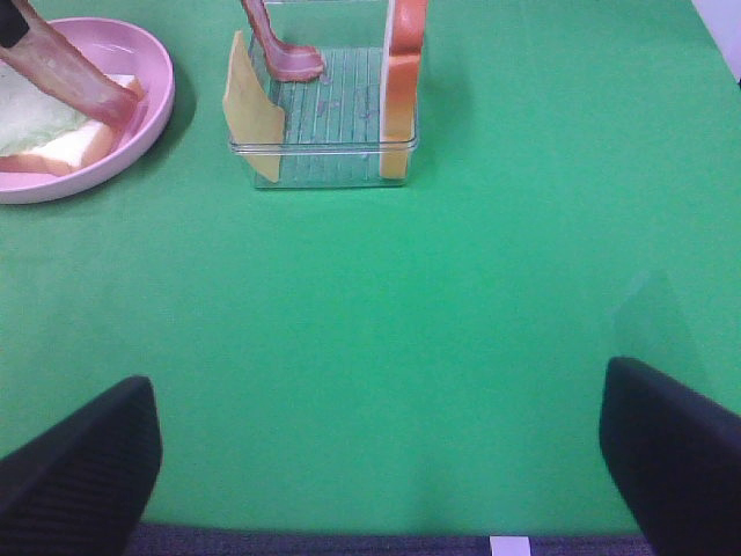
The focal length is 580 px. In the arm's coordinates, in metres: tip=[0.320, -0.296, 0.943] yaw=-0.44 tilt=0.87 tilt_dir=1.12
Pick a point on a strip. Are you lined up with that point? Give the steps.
Strip: at (42, 57)
Spot straight below the gripper: (357, 512)
Offset right in the picture ≈ -0.213 m
Offset up in the picture ≈ 0.279 m
Picture right, in the arm's axes = (cos(yaw), sin(yaw)) = (cos(-0.44), sin(-0.44)) = (0.905, -0.426)
Picture up, in the arm's axes = (-sin(yaw), cos(yaw)) = (0.426, 0.905)
Move = offset right * picture right + offset up * picture up = -0.213 * (0.905, -0.426) + 0.279 * (0.426, 0.905) = (-0.074, 0.343) m
Target = tip + move = (0.320, -0.296) + (-0.074, 0.343) = (0.246, 0.047) m
Length of the move = sqrt((-0.074)^2 + 0.343^2) = 0.351 m
Lined up (within 0.02 m)? 0.351 >= 0.02, so no
